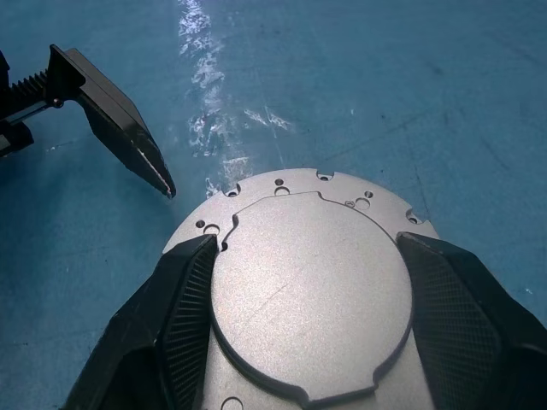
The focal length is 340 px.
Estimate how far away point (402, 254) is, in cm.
10.1
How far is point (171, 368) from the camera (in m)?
0.065
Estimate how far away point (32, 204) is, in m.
0.169
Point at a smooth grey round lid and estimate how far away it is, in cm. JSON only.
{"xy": [312, 294], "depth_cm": 9.1}
